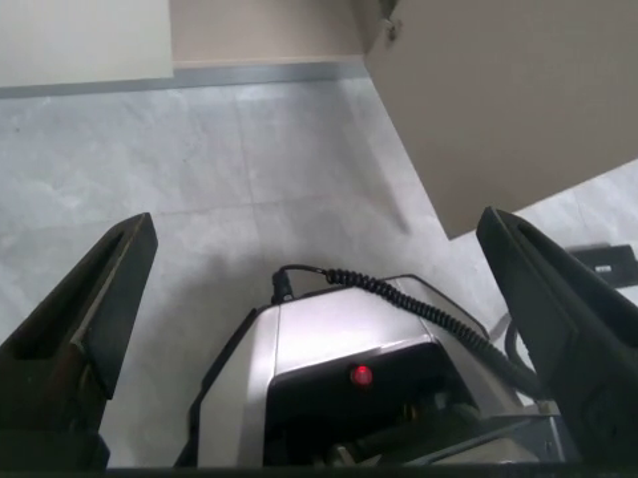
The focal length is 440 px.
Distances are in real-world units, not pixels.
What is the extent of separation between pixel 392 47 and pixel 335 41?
10.7 cm

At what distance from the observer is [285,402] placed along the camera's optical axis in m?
0.54

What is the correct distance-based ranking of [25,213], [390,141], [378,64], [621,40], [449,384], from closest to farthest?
[621,40] → [449,384] → [25,213] → [378,64] → [390,141]

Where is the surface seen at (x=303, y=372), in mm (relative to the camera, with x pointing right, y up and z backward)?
(-21, -170, -550)

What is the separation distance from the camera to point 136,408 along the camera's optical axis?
694 millimetres

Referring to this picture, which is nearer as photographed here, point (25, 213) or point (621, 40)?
point (621, 40)

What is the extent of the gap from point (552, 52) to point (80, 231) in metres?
0.75

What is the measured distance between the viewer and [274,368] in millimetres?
543

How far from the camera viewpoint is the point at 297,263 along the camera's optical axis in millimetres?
841

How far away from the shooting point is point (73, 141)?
770 millimetres

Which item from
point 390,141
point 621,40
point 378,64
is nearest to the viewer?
point 621,40

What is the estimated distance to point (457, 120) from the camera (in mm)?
687

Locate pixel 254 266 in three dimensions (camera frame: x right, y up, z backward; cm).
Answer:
(-12.4, -5.2, -81.6)

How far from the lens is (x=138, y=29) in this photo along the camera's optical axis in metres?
0.62

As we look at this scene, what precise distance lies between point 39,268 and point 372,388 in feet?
1.89

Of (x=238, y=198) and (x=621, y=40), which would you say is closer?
(x=621, y=40)

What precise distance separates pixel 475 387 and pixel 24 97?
0.89 metres

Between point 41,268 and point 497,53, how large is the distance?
769 millimetres

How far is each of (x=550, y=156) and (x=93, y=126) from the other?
0.76 m

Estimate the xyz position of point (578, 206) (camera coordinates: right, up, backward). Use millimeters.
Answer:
(626, 79, -1094)

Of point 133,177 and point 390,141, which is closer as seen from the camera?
point 133,177

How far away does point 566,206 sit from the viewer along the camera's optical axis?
1.08 meters

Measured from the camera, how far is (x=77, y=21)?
57.6 centimetres
